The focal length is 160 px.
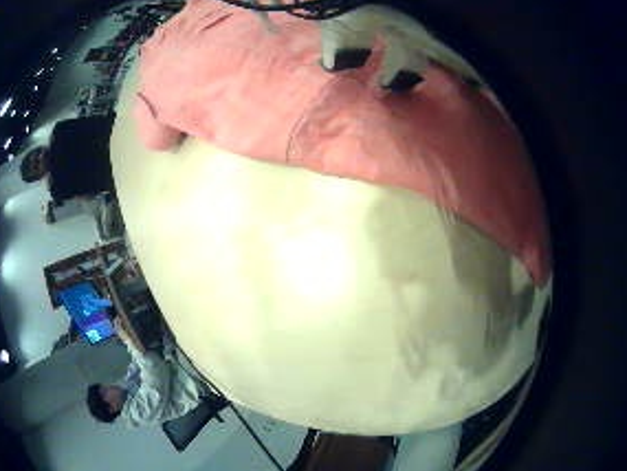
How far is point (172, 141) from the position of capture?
10.7 centimetres

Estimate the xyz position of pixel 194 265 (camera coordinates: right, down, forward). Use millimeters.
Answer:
(-122, 27, 139)

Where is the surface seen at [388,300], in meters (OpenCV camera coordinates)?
(0.044, 0.034, 0.089)

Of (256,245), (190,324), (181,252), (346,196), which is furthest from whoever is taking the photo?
(190,324)

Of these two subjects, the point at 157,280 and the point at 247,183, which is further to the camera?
the point at 157,280

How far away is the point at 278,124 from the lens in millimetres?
78

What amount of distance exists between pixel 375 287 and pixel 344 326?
0.111 feet

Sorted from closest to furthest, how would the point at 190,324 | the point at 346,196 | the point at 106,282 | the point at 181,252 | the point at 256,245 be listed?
the point at 346,196, the point at 256,245, the point at 181,252, the point at 190,324, the point at 106,282

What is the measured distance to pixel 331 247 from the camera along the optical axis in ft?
0.31

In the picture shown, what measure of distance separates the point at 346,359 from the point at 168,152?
255mm

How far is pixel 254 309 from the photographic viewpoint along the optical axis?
12.1cm

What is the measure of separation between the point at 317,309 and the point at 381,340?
0.05 meters

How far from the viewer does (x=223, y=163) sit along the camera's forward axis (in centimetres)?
10.7

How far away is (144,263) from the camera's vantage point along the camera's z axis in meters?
0.20

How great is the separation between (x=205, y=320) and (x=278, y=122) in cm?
21.2

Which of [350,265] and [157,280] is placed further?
[157,280]

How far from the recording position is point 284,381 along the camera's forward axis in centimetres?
12.6

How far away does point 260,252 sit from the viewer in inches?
4.33

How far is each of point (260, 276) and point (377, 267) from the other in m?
0.08

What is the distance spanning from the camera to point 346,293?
0.315 ft

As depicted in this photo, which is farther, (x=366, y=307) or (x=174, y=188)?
(x=174, y=188)

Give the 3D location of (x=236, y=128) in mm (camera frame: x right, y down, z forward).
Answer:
(-41, -69, 88)

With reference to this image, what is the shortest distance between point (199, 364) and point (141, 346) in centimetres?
75.3
